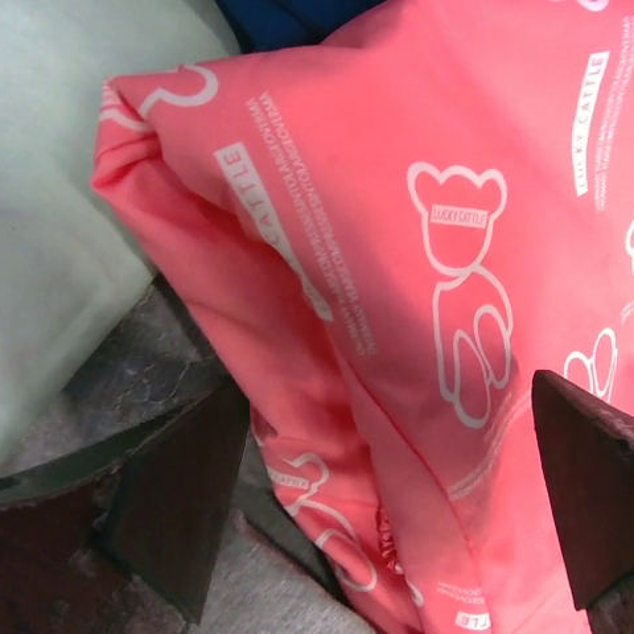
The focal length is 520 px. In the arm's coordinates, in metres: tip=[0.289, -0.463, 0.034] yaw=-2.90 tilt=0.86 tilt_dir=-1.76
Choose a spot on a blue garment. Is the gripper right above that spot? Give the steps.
Blue garment: at (264, 25)
Spot straight below the gripper: (386, 382)
Offset right in the image ≈ -0.034 m
Offset up in the image ≈ 0.089 m
Image right, in the arm's axes = (cos(yaw), sin(yaw)) = (cos(-2.90), sin(-2.90)) = (-0.971, -0.239)
Image up, in the arm's axes = (-sin(yaw), cos(yaw)) = (0.239, -0.971)
Move = offset right · image right + offset up · image up = -0.034 · (-0.971, -0.239) + 0.089 · (0.239, -0.971) = (0.054, -0.078) m
Target = tip + move = (0.289, -0.463) + (0.054, -0.078) = (0.343, -0.541) m
Distance to move = √(0.054² + (-0.078)²) = 0.095 m
Lined up (within 0.02 m)? 0.095 ≥ 0.02, so no
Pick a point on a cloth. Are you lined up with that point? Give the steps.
Cloth: at (441, 204)
Spot straight below the gripper: (386, 382)
Offset right in the image ≈ 0.001 m
Offset up in the image ≈ 0.048 m
Image right, in the arm's axes = (cos(yaw), sin(yaw)) = (cos(-2.90), sin(-2.90)) = (-0.971, -0.239)
Image up, in the arm's axes = (-sin(yaw), cos(yaw)) = (0.239, -0.971)
Move = offset right · image right + offset up · image up = 0.001 · (-0.971, -0.239) + 0.048 · (0.239, -0.971) = (0.011, -0.047) m
Target = tip + move = (0.289, -0.463) + (0.011, -0.047) = (0.300, -0.510) m
Distance to move = √(0.011² + (-0.047)²) = 0.048 m
Lined up (within 0.02 m)? 0.048 ≥ 0.02, so no
